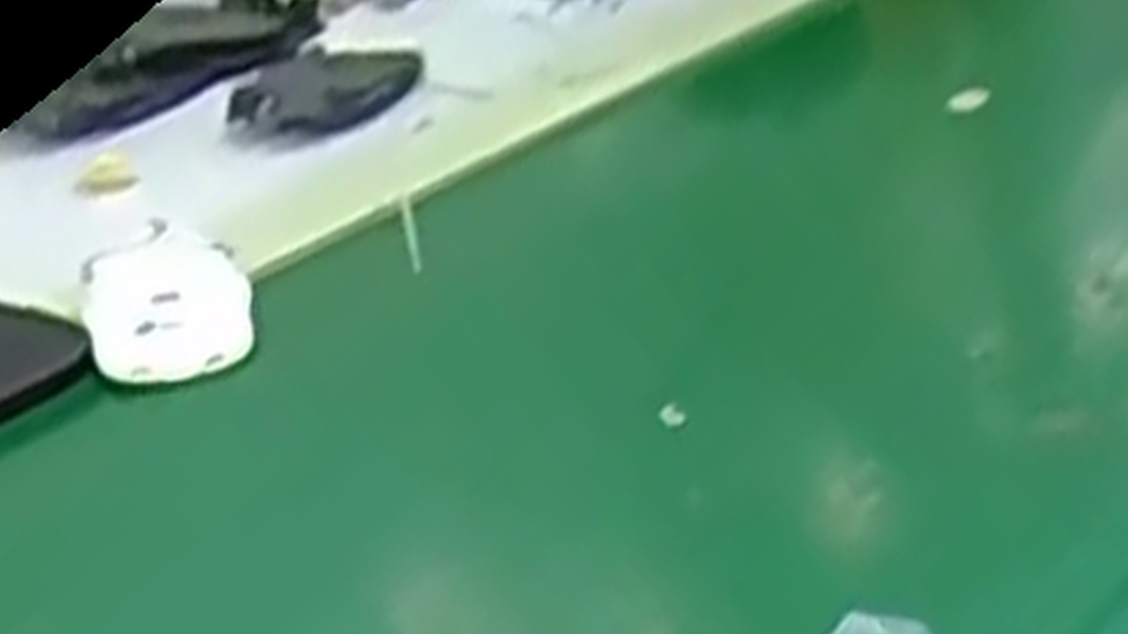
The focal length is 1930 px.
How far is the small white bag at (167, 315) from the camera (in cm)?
71.4
